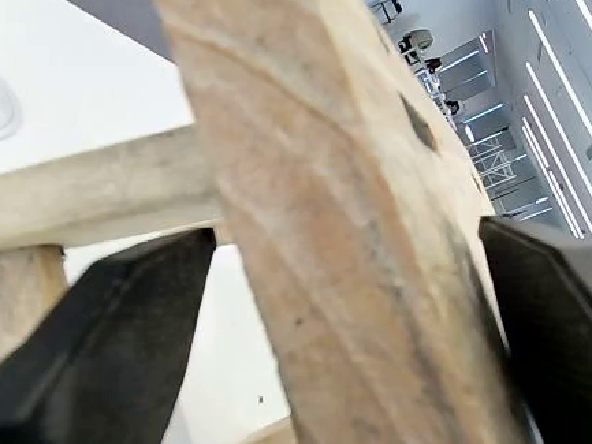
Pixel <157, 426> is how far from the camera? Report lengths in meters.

About 0.075 m.

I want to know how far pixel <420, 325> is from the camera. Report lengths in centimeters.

It's about 5.6 cm away.

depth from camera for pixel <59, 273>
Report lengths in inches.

Pixel <59, 273> sits about 4.2 in away.

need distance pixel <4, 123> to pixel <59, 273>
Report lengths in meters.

Looks like 0.199 m.

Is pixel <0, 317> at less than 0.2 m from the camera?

yes

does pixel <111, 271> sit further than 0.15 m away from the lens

no

